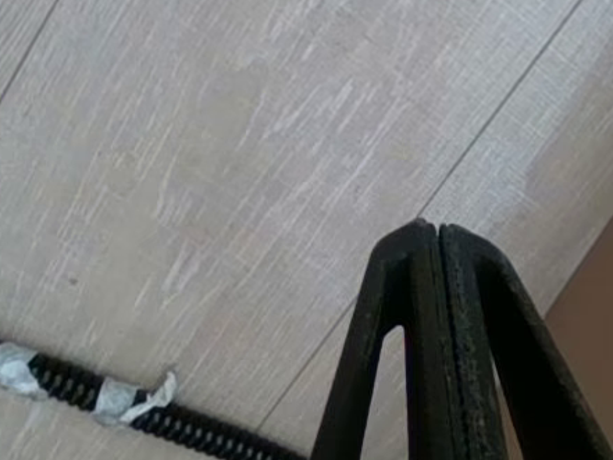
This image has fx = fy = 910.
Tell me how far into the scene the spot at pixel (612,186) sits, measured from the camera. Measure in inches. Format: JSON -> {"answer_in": 18.7}
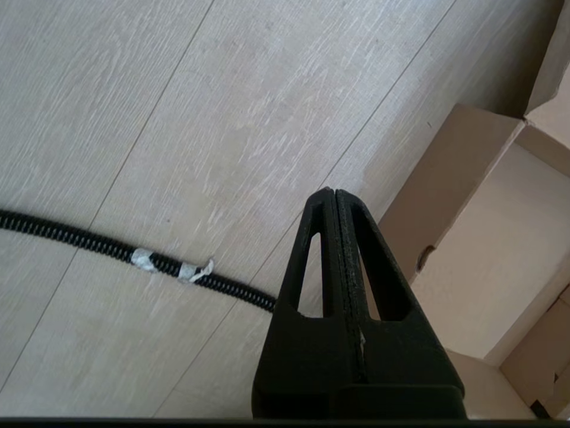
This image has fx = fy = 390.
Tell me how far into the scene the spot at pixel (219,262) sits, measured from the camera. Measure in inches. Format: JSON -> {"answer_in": 19.8}
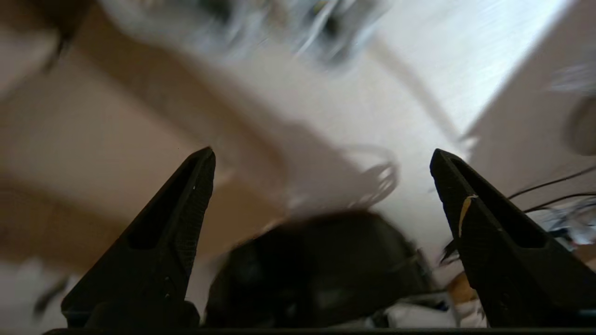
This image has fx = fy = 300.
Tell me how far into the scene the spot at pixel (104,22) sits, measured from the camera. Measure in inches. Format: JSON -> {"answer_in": 11.5}
